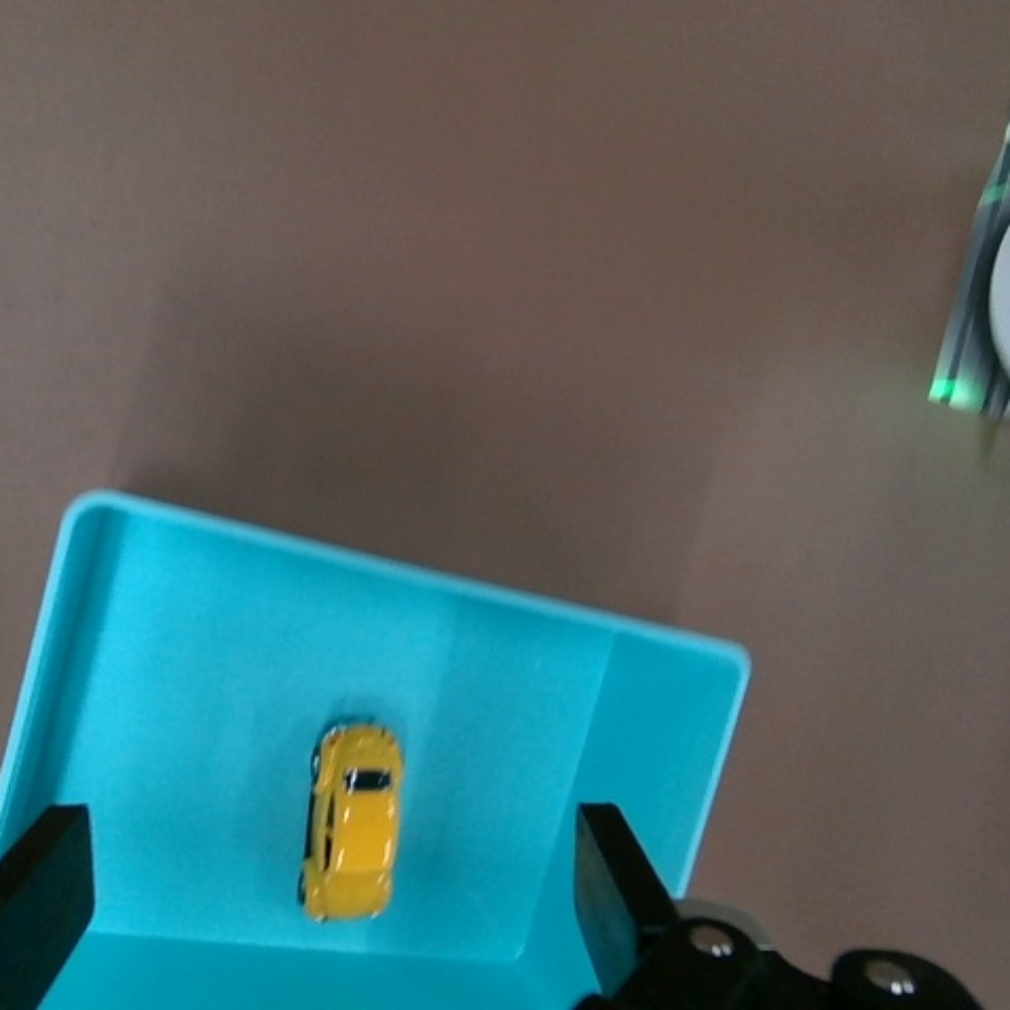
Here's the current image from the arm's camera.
**How much is the width of the yellow beetle car? Roughly is fine.**
approx. 44 mm

**How long is it, the yellow beetle car? Roughly is fine.**
approx. 96 mm

**How far off is the teal bin from whoever took this picture? Roughly is fine.**
approx. 406 mm

